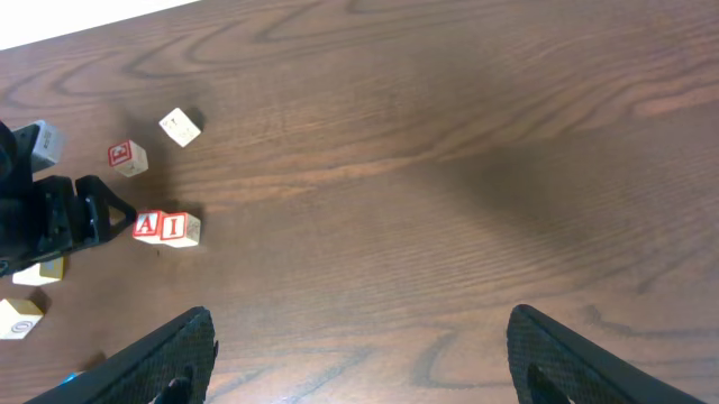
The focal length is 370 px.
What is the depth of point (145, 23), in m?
0.550
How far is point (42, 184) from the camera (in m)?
0.318
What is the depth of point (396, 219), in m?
0.398
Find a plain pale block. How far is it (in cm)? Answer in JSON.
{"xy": [181, 129], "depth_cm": 44.0}
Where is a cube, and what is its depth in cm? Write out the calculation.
Pixel: (181, 223)
Opposite edges: (180, 213), (180, 247)
Apparent span = 247 - 213 = 34 px
Actual span: about 3.8 cm
Distance from the camera = focal length * actual span / apparent span = 370 * 3.8 / 34 = 41.4 cm
